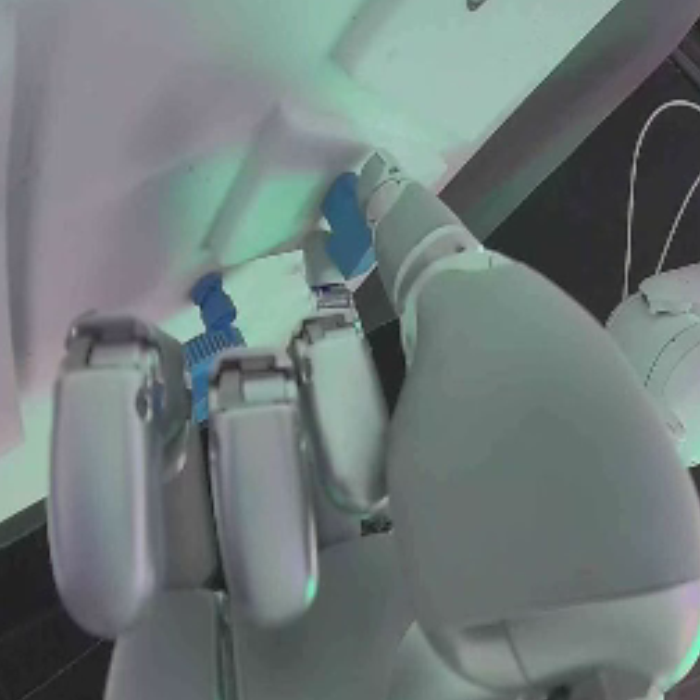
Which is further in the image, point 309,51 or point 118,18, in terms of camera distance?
point 309,51

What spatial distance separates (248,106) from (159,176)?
1.07 inches

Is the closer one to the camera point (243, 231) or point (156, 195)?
point (156, 195)

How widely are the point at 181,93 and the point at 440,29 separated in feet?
0.243

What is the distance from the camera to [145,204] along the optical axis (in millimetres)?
92

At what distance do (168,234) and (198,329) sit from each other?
2.87 inches

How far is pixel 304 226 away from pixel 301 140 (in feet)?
0.134

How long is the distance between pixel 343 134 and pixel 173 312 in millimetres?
88

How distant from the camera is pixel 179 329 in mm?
161

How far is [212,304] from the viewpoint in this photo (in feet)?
0.474

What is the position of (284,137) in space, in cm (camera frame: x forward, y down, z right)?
(10.2, -4.9, -2.0)

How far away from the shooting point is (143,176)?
8.4 centimetres

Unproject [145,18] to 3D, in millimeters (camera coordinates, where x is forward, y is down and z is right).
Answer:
(54, -46, -40)

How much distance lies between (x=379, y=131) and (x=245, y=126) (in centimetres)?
5.5

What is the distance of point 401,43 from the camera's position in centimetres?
9.0

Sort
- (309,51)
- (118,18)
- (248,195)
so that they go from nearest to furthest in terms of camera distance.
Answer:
(118,18)
(309,51)
(248,195)

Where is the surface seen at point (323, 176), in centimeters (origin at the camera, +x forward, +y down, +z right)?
(13.0, -5.0, -1.1)

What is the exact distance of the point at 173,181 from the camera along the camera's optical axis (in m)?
0.093

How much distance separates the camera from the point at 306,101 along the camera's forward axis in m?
0.100

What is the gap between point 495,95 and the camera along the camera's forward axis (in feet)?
0.496

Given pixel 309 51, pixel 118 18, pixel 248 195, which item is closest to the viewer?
pixel 118 18

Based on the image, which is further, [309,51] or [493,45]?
[493,45]

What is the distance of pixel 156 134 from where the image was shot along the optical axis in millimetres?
77
